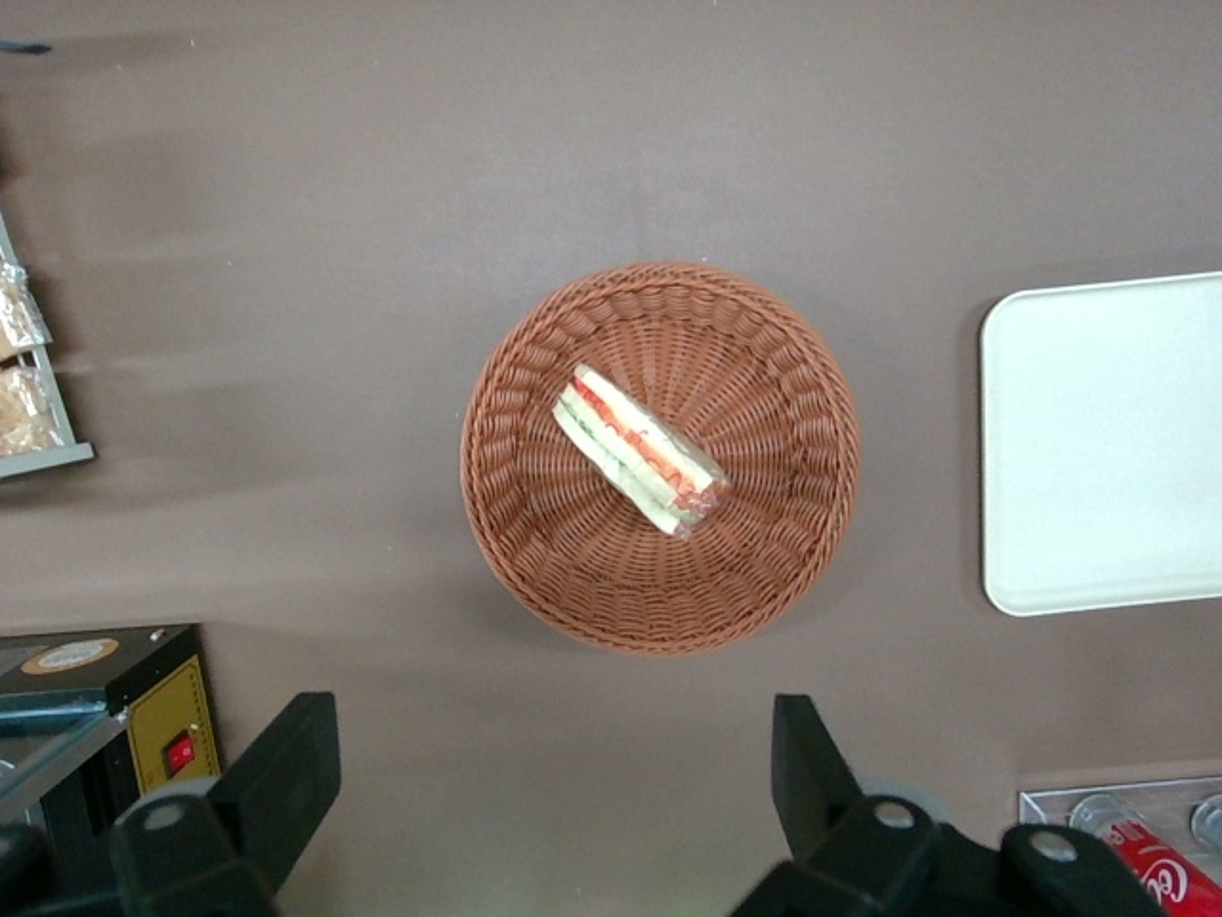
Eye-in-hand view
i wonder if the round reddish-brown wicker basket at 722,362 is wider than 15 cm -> yes
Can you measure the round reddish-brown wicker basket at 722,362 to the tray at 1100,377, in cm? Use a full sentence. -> The distance separating the round reddish-brown wicker basket at 722,362 and the tray at 1100,377 is roughly 30.3 cm.
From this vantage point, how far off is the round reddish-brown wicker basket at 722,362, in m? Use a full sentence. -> The round reddish-brown wicker basket at 722,362 has a depth from the camera of 0.570 m.
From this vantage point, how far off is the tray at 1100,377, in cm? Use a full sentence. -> The camera sees the tray at 1100,377 at a depth of 58.4 cm.
